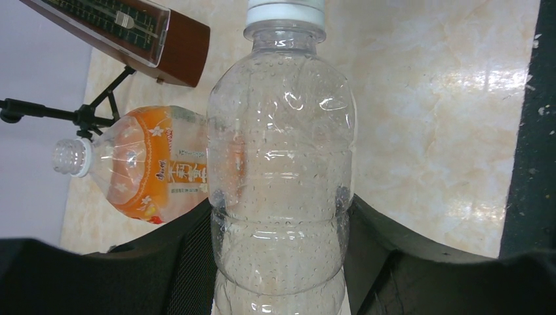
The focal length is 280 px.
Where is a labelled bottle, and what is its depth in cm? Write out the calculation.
Pixel: (143, 162)
Edges: (129, 113), (131, 216)
Size in the image = √((131 - 129)² + (216 - 113)²) = 103 px
Actual size ≈ 9.5 cm
Depth = focal length × actual size / size in the image = 280 × 9.5 / 103 = 25.8 cm
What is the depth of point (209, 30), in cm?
41.6
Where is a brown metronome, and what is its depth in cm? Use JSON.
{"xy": [147, 35], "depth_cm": 35.7}
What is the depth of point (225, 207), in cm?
9.9
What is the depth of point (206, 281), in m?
0.107
